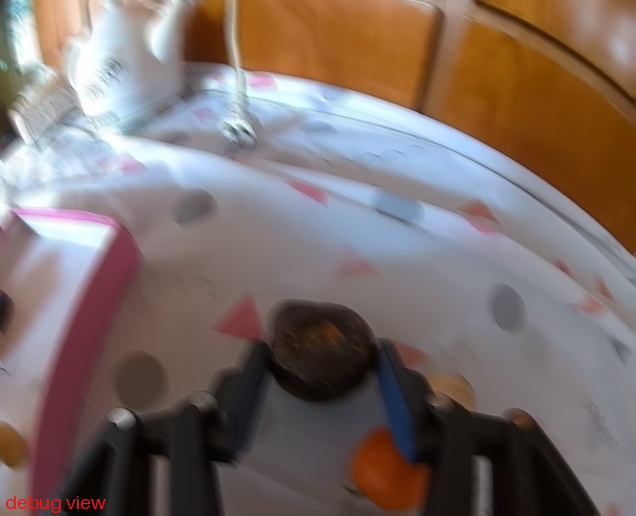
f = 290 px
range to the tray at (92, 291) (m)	0.113
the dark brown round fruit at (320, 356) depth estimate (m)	0.102
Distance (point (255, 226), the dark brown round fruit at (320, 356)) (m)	0.101
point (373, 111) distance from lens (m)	0.248
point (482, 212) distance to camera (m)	0.203
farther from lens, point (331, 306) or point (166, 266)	point (166, 266)
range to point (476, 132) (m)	0.230
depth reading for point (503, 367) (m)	0.133
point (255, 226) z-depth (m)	0.175
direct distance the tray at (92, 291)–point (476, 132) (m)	0.330
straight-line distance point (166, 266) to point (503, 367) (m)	0.212
